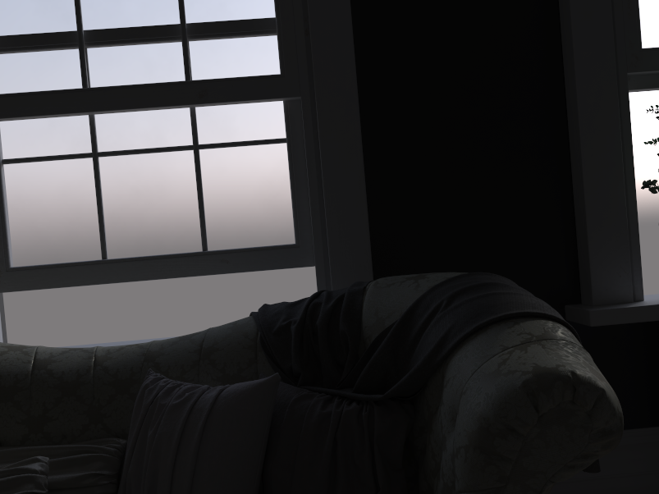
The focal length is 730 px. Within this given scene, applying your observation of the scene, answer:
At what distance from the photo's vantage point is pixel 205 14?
3121 millimetres

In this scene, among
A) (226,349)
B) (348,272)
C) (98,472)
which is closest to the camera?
(98,472)

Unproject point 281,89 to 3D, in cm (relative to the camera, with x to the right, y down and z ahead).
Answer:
(-20, -66, 310)

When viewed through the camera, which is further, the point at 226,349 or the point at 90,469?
the point at 226,349

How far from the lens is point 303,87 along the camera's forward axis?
3098mm

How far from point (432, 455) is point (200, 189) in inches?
65.7

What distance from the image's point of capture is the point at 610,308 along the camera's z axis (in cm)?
292

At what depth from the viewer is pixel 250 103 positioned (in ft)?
10.4

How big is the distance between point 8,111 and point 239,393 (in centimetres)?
171

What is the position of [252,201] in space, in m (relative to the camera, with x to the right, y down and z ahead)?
(-0.33, -0.20, 3.17)

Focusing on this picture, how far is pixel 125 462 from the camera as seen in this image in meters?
2.25

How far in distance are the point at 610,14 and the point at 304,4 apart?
4.29 feet

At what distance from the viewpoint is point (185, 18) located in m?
3.12

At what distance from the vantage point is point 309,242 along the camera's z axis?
3145 millimetres

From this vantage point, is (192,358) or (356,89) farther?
(356,89)

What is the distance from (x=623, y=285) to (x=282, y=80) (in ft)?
5.57

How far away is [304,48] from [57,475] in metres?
1.91

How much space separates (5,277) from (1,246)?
5.2 inches

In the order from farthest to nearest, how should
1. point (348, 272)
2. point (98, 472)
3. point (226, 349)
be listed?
1. point (348, 272)
2. point (226, 349)
3. point (98, 472)

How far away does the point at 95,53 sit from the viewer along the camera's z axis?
3.11 m

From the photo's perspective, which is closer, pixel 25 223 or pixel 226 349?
pixel 226 349

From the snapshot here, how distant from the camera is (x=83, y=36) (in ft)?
10.2

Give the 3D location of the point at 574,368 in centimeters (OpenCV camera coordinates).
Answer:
(53, 26, 155)
